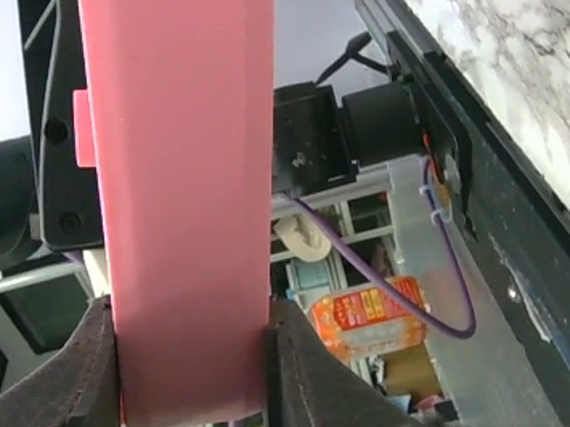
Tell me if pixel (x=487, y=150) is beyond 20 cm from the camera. yes
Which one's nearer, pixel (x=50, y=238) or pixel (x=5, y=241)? pixel (x=50, y=238)
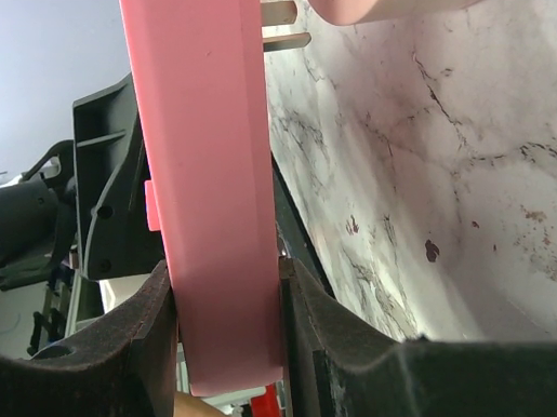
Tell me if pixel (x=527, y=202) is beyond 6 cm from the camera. yes
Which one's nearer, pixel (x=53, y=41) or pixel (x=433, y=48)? pixel (x=433, y=48)
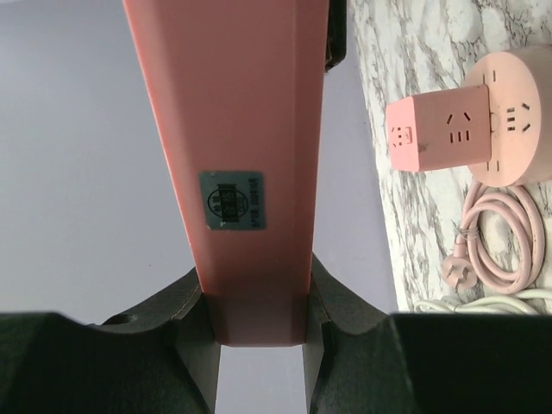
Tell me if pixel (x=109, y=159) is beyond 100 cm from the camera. no
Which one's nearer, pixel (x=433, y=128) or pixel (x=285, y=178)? pixel (x=285, y=178)
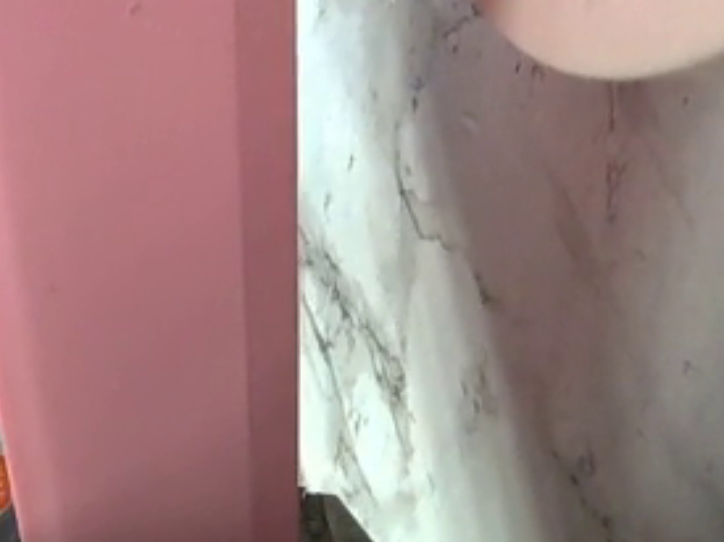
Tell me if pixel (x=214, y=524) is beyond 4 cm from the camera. yes
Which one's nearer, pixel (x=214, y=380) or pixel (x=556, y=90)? pixel (x=214, y=380)
